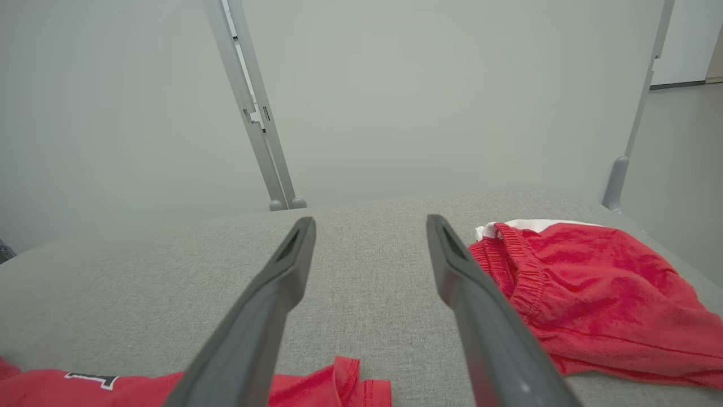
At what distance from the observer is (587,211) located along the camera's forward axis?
0.379 metres

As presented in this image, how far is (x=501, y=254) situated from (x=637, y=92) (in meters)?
0.786

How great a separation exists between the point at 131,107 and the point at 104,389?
0.762m

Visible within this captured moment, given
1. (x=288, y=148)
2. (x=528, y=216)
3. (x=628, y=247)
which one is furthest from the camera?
(x=288, y=148)

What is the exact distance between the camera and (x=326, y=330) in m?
0.248

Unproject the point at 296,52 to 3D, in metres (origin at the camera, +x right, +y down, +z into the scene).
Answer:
(-0.154, -0.358, 0.656)

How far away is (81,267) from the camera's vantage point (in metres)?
0.408

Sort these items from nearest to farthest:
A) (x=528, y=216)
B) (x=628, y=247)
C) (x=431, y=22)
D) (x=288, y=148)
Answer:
(x=628, y=247), (x=528, y=216), (x=431, y=22), (x=288, y=148)

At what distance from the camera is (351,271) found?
1.019 feet

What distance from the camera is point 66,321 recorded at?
0.995 ft

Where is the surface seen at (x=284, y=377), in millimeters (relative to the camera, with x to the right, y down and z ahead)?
(-59, 133, 211)

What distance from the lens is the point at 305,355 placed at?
0.231 metres

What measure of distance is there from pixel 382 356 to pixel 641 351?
171 mm

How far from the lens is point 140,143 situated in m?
0.764

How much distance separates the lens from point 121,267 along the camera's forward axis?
38.8cm

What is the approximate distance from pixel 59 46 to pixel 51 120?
214 mm

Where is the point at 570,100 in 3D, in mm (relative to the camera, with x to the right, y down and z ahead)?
(531, -262, 694)

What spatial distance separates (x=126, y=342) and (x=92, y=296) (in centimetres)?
13.2

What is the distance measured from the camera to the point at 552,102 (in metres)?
0.697

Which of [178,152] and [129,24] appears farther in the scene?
[178,152]

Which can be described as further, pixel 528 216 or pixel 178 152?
pixel 178 152

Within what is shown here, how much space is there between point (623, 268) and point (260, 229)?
43.1 centimetres

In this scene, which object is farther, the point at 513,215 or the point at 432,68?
the point at 432,68
